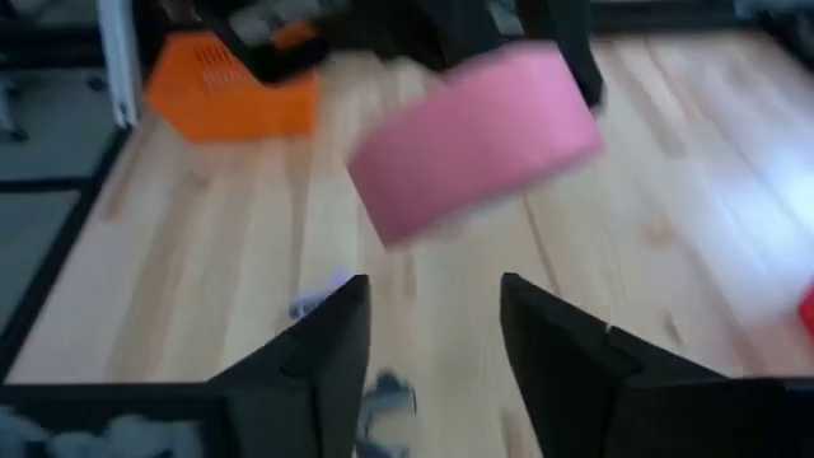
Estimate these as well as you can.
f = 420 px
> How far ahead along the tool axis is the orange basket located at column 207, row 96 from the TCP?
28.4 centimeters
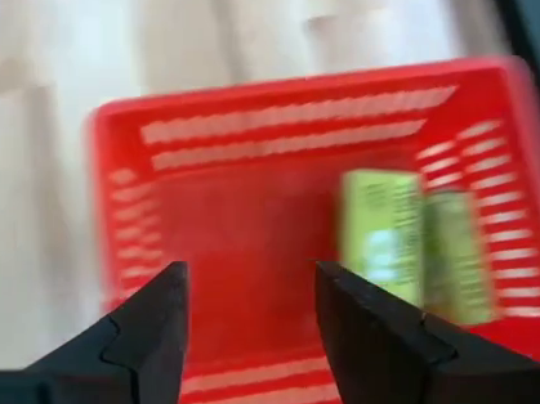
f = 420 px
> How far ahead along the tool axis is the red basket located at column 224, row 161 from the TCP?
9.0 centimeters
